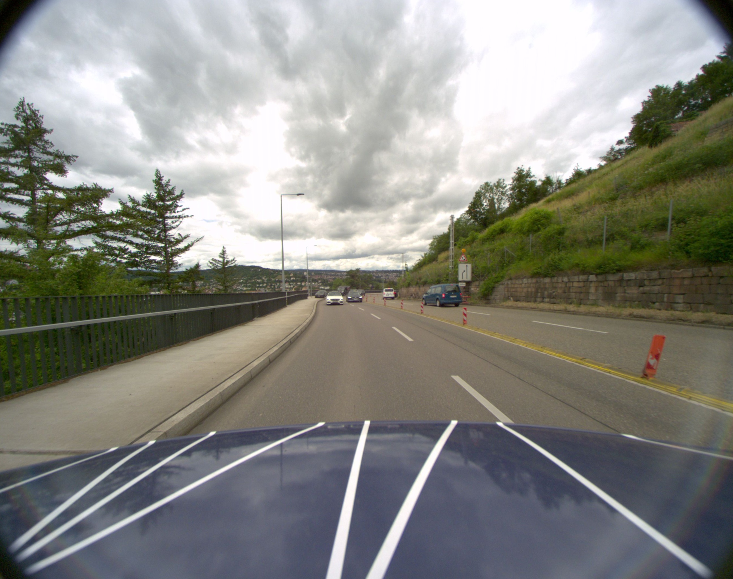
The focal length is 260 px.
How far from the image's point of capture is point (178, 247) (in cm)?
1843

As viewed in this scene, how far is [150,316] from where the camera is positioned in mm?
5763

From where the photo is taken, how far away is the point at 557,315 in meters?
13.0

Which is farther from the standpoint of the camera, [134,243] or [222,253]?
[222,253]

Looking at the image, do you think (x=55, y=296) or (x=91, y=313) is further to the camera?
(x=55, y=296)

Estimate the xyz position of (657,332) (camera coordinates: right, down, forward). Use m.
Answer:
(9.34, 1.29, 8.30)

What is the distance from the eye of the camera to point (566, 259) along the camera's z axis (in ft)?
45.6

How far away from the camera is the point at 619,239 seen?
40.8 ft

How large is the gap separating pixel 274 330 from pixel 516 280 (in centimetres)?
1549

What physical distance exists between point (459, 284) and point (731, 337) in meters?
16.2

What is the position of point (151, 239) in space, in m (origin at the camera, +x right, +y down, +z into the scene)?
(-14.29, -3.45, 16.96)

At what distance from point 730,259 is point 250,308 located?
1678cm

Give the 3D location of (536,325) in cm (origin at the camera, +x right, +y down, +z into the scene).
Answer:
(696, 136, 1065)

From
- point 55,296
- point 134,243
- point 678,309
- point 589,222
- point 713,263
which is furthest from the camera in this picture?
point 134,243

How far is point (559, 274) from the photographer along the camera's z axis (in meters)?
14.0

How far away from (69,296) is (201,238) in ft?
54.1

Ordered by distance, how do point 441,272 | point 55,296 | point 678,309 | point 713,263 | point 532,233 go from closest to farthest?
point 55,296 < point 713,263 < point 678,309 < point 532,233 < point 441,272

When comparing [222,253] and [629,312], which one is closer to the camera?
[629,312]

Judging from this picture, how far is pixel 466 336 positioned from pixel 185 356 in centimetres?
816

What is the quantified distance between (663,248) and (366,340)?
1206cm

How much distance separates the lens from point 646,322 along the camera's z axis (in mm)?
9362

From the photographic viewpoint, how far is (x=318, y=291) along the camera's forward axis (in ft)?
190

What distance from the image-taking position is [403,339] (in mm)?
8727
